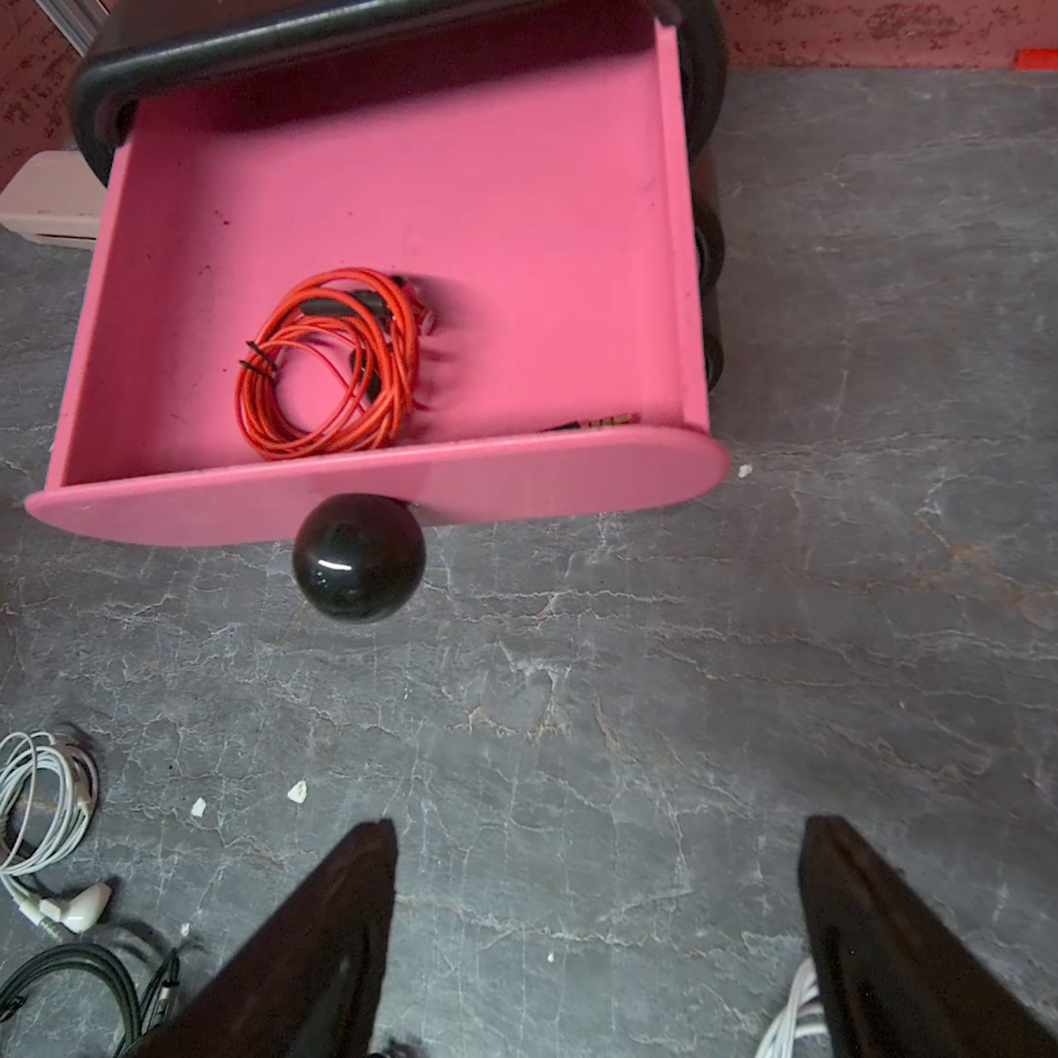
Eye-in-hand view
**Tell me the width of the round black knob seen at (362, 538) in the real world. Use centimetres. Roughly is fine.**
That'd be about 3 cm.

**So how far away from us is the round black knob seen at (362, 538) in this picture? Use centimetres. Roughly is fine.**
14 cm from the camera.

